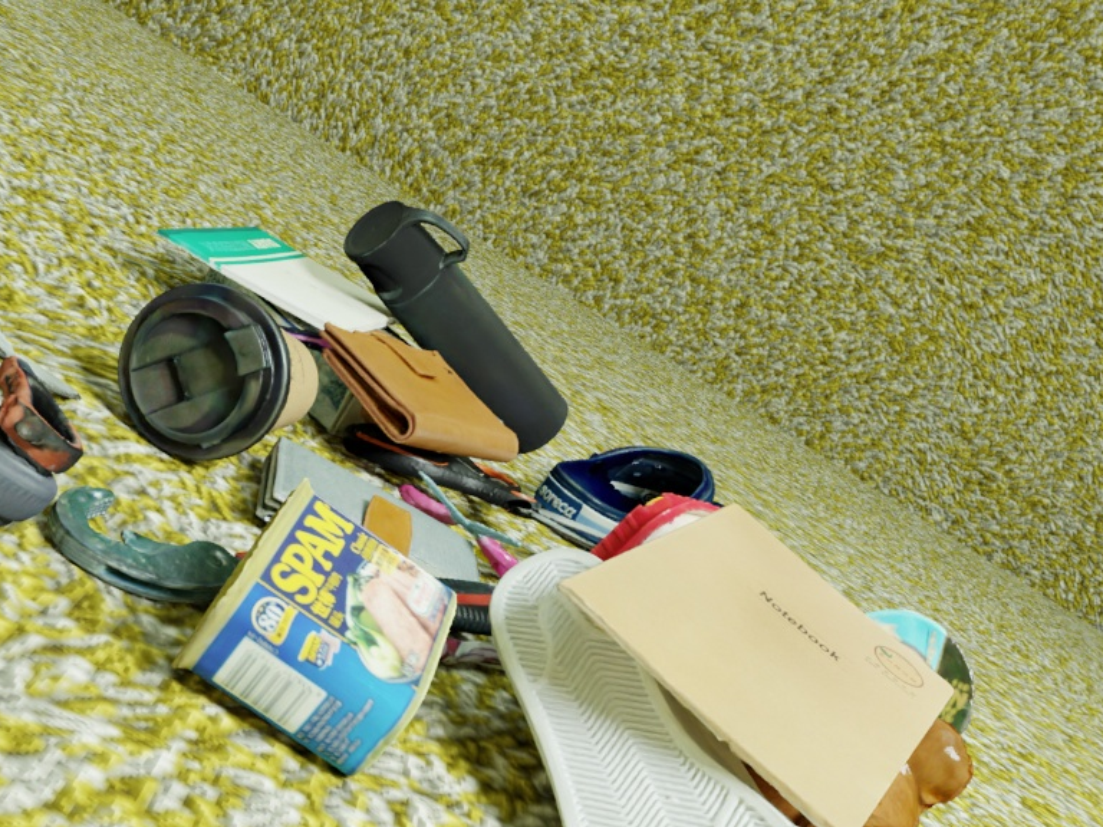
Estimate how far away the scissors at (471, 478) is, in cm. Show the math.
Edge pixels: (341, 437), (600, 538)
Physical size parallel to the image plane ≈ 18.7 cm
Size in pixels = √((600 - 341)² + (538 - 437)²) = 278 px
Focal length ≈ 1320 px
Distance from the camera = focal length × physical size / size in pixels = 1320 × 18.7 / 278 = 88.8 cm
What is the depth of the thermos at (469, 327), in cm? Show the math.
Edge pixels: (376, 205), (550, 440)
Physical size parallel to the image plane ≈ 23.7 cm
Size in pixels = √((550 - 376)² + (440 - 205)²) = 292 px
Distance from the camera = focal length × physical size / size in pixels = 1320 × 23.7 / 292 = 107.1 cm
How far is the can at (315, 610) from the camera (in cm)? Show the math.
Edge pixels: (232, 574), (419, 704)
Physical size parallel to the image plane ≈ 9.1 cm
Size in pixels = √((419 - 232)² + (704 - 574)²) = 228 px
Distance from the camera = focal length × physical size / size in pixels = 1320 × 9.1 / 228 = 52.7 cm
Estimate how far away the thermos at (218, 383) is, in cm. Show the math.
Edge pixels: (118, 372), (317, 372)
Physical size parallel to the image plane ≈ 11.1 cm
Size in pixels = 317 - 118 = 199 px
Distance from the camera = focal length × physical size / size in pixels = 1320 × 11.1 / 199 = 73.6 cm
